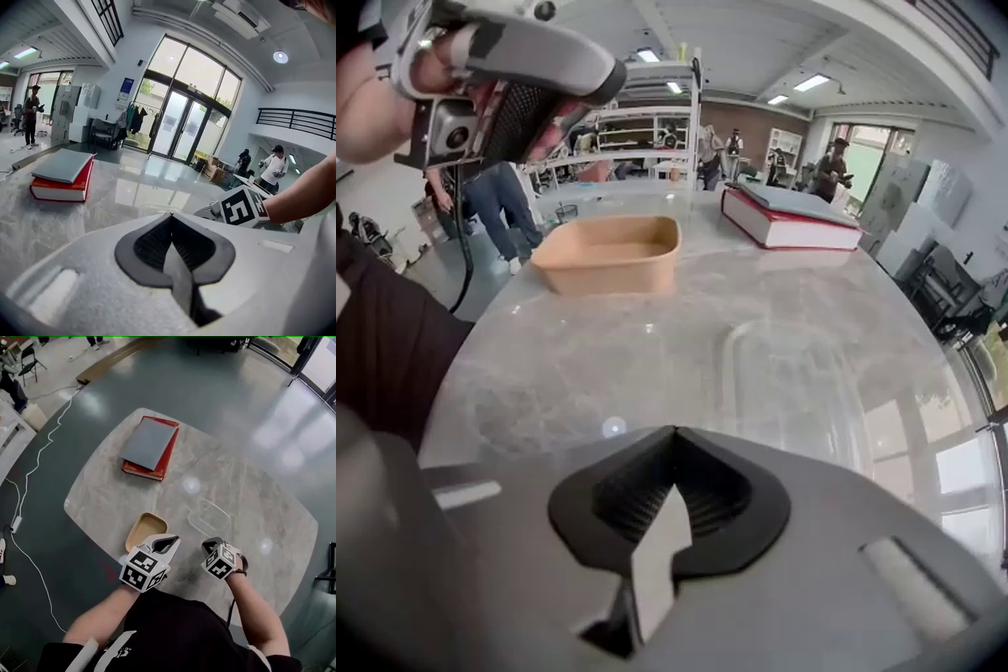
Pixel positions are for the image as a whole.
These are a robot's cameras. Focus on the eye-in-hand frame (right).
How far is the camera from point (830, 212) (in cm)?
27.6

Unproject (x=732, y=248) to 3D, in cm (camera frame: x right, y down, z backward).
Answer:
(9.0, -13.2, -27.5)

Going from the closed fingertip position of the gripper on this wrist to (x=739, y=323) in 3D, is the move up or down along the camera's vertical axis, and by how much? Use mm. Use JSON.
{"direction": "up", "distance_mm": 61}

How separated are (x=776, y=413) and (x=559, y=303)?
9.39 inches

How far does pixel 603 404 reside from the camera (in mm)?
142

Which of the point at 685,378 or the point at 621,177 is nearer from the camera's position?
the point at 685,378

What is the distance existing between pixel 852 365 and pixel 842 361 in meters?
0.014

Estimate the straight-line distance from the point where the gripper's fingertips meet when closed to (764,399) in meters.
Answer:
0.084

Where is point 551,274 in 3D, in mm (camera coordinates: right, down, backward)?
(-126, -63, -183)

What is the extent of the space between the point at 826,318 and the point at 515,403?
0.329 m

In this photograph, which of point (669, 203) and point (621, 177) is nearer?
point (669, 203)

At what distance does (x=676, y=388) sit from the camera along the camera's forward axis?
0.497 feet

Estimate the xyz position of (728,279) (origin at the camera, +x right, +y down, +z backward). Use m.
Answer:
(0.068, -0.068, -0.229)

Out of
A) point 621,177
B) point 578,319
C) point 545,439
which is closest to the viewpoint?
point 545,439

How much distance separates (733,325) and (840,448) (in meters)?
0.144

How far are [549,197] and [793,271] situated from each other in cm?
288.5

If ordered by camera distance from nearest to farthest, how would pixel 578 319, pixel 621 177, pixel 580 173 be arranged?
1. pixel 578 319
2. pixel 621 177
3. pixel 580 173

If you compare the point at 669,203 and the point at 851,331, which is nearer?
the point at 851,331

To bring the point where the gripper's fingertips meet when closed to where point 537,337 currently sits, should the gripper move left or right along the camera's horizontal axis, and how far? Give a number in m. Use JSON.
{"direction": "left", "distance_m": 0.131}

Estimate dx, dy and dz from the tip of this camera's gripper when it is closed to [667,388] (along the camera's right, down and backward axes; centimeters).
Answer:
(0.0, -0.8, -4.3)

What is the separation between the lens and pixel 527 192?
1.728 metres

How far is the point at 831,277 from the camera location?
24.5 cm

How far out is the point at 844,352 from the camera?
16.8 cm

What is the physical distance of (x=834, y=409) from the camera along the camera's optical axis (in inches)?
5.28

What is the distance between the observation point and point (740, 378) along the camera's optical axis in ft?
0.509

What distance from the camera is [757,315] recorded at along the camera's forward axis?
0.196 m

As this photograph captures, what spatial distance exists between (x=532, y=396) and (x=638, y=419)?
94 mm
